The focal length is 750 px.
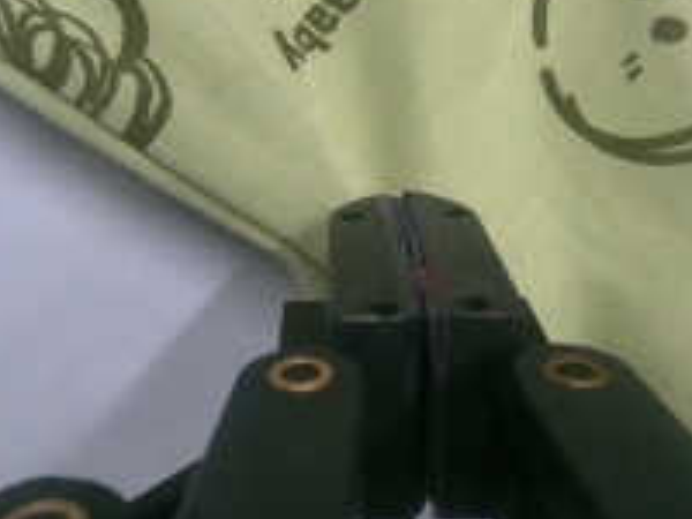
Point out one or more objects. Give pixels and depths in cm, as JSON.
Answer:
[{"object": "romper", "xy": [662, 240], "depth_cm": 11.8}]

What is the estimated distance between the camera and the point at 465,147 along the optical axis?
0.394 ft

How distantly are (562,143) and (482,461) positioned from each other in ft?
0.203

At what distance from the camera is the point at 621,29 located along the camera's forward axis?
0.419 ft

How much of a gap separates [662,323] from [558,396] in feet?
0.166

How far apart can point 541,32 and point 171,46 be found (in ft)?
0.201

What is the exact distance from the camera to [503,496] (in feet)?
0.268

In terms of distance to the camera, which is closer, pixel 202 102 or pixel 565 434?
pixel 565 434

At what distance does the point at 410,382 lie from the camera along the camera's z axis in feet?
0.269

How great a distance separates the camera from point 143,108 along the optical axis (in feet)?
0.354

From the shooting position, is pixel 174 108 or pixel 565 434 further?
pixel 174 108

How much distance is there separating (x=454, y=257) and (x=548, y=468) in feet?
0.105

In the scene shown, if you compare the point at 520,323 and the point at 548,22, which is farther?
the point at 548,22

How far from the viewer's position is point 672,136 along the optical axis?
4.75 inches

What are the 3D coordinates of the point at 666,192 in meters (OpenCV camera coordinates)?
(0.051, -0.011, 0.119)

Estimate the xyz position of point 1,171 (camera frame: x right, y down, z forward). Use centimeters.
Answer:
(-5.0, -1.3, 11.1)

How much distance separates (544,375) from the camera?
0.245ft

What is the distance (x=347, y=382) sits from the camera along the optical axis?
2.93 inches
